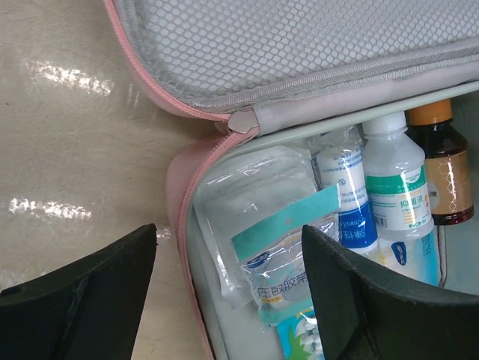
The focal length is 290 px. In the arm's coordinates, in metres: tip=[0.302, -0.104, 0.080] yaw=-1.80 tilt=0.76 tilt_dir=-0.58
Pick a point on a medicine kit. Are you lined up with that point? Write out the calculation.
Medicine kit: pixel (287, 74)
Spot straight below the gripper: (203, 204)
Offset right in the image ≈ 0.025 m
Offset up in the image ≈ 0.076 m
Image right, in the arm's axes = (cos(yaw), sin(yaw)) = (cos(-1.80), sin(-1.80)) = (-0.227, -0.974)
Image up, in the arm's axes = (-sin(yaw), cos(yaw)) = (0.974, -0.227)
Move = offset right · image right + offset up · image up = 0.025 · (-0.227, -0.974) + 0.076 · (0.974, -0.227) = (0.068, -0.042) m
New position = tip + move = (0.302, -0.104) + (0.068, -0.042) = (0.370, -0.146) m
Distance to move = √(0.068² + (-0.042)²) = 0.080 m
Lined up (within 0.02 m)? 0.080 ≥ 0.02, so no
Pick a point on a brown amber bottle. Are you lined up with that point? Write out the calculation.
Brown amber bottle: pixel (431, 130)
Spot straight below the gripper: (203, 204)
Offset right in the image ≈ 0.171 m
Offset up in the image ≈ 0.054 m
Image right, in the arm's axes = (cos(yaw), sin(yaw)) = (cos(-1.80), sin(-1.80)) = (-0.227, -0.974)
Image up, in the arm's axes = (-sin(yaw), cos(yaw)) = (0.974, -0.227)
Move = offset right · image right + offset up · image up = 0.171 · (-0.227, -0.974) + 0.054 · (0.974, -0.227) = (0.014, -0.179) m
New position = tip + move = (0.302, -0.104) + (0.014, -0.179) = (0.316, -0.283) m
Distance to move = √(0.014² + (-0.179)²) = 0.180 m
Lined up (within 0.02 m)? 0.180 ≥ 0.02, so no
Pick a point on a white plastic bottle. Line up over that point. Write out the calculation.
White plastic bottle: pixel (397, 185)
Spot straight below the gripper: (203, 204)
Offset right in the image ≈ 0.130 m
Offset up in the image ≈ 0.015 m
Image right, in the arm's axes = (cos(yaw), sin(yaw)) = (cos(-1.80), sin(-1.80)) = (-0.227, -0.974)
Image up, in the arm's axes = (-sin(yaw), cos(yaw)) = (0.974, -0.227)
Move = offset right · image right + offset up · image up = 0.130 · (-0.227, -0.974) + 0.015 · (0.974, -0.227) = (-0.015, -0.130) m
New position = tip + move = (0.302, -0.104) + (-0.015, -0.130) = (0.287, -0.234) m
Distance to move = √((-0.015)² + (-0.130)²) = 0.131 m
Lined up before moving (within 0.02 m)? 0.131 ≥ 0.02, so no
